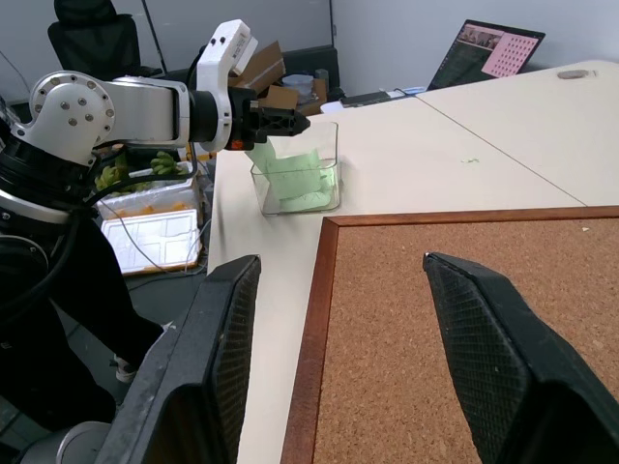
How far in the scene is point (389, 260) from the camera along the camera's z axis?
1.069 feet

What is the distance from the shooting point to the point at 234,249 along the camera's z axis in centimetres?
38.8

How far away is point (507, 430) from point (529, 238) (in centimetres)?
30.6

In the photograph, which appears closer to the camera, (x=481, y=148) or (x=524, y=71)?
(x=481, y=148)

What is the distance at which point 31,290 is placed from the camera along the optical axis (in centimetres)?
30.0

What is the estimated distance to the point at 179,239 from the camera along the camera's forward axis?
1.479 metres

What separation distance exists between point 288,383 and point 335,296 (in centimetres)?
7.8

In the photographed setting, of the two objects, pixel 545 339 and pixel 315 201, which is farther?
pixel 315 201

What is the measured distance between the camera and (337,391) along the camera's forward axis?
0.233 metres

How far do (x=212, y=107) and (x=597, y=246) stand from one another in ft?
1.148

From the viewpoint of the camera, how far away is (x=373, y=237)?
14.01 inches

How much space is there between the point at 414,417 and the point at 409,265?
0.131m

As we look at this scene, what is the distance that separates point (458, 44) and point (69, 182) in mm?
1196

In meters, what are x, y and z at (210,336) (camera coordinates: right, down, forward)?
(-0.016, 0.018, 0.064)

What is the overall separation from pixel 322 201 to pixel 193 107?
0.559 ft

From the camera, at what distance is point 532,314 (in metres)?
0.067

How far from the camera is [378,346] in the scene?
25.6cm

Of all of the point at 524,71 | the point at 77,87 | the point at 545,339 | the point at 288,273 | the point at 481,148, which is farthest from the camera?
the point at 524,71

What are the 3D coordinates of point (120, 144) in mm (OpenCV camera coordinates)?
(-159, -74, 330)

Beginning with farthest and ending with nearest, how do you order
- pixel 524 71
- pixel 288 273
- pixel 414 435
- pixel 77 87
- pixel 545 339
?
pixel 524 71 > pixel 288 273 > pixel 77 87 > pixel 414 435 > pixel 545 339

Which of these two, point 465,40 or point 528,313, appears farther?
point 465,40

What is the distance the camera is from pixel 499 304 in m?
0.069

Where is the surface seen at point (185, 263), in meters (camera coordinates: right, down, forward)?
(-0.434, 0.120, 1.391)
